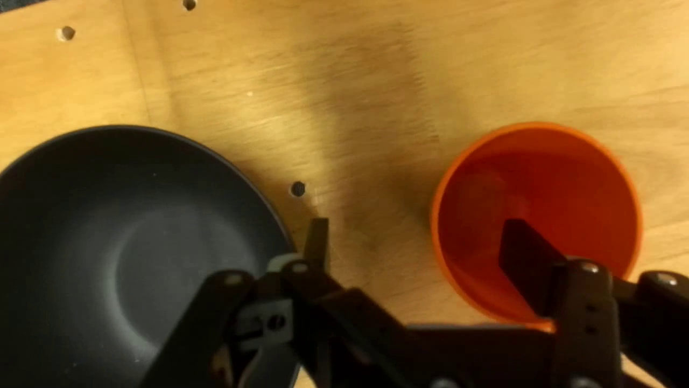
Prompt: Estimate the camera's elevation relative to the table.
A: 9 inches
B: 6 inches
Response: A

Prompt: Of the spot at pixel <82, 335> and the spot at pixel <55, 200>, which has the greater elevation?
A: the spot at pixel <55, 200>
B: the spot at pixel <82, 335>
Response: A

